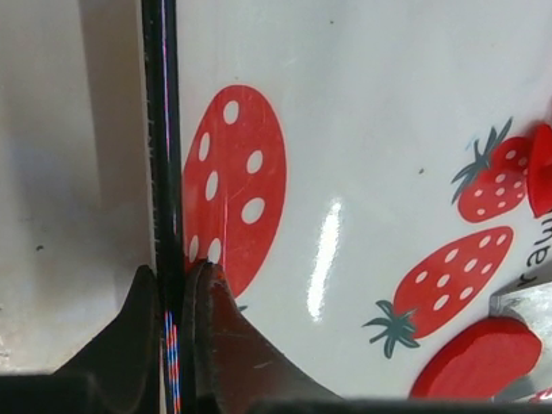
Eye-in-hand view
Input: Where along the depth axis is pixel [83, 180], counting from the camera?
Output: 125 mm.
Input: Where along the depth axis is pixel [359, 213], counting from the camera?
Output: 177 mm.
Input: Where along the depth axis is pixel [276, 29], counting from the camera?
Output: 130 mm.
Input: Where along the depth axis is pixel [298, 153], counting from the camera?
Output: 152 mm.
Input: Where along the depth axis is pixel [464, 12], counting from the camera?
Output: 156 mm.
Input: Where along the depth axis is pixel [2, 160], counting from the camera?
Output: 113 mm.
